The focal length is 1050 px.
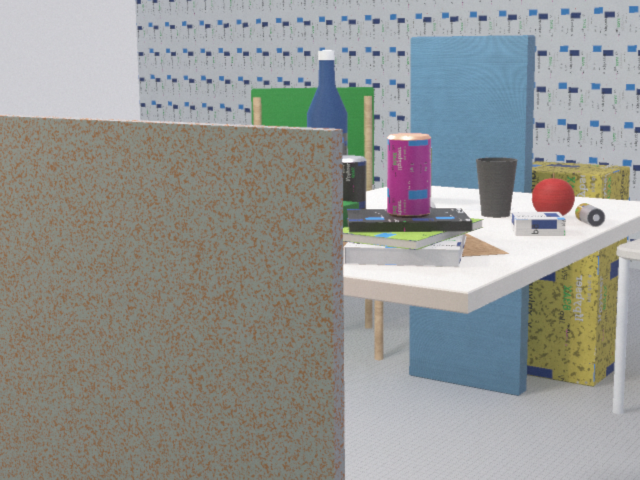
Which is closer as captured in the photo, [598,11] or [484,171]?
[484,171]

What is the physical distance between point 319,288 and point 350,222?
0.488m

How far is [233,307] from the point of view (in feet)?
3.736

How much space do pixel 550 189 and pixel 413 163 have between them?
409 millimetres

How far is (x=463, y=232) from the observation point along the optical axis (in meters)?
1.605

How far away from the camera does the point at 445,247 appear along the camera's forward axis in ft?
4.926

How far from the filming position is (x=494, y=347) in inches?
119.20

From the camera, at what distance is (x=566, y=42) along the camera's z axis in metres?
4.737

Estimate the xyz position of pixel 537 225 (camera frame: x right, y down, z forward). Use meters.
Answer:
(0.356, -0.024, 1.722)

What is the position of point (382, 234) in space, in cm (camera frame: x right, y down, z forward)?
(9.1, -0.8, 153.4)

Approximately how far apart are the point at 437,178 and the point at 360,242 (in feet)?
5.056

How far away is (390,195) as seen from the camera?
158.8cm

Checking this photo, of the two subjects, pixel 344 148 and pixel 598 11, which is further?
pixel 598 11

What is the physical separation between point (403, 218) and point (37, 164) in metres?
0.559

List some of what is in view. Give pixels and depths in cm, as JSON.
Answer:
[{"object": "can", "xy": [409, 175], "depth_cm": 156.4}, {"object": "book", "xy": [398, 224], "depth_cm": 154.9}]

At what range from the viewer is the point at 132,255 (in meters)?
1.212

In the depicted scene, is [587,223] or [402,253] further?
[587,223]

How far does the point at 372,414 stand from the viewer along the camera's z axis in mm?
2879
